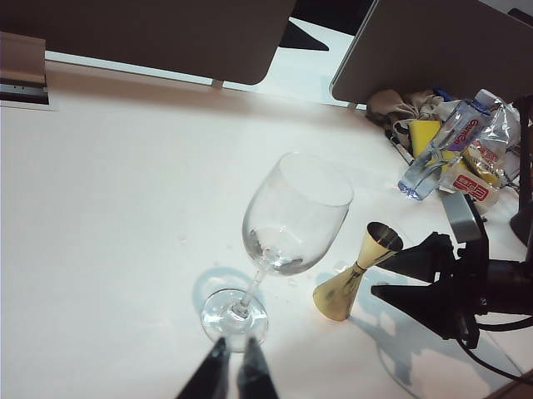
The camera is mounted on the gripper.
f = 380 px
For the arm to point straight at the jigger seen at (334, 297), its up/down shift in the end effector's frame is 241 mm down.
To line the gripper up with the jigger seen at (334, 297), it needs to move 79 mm to the right.
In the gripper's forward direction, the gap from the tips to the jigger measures 275 mm.
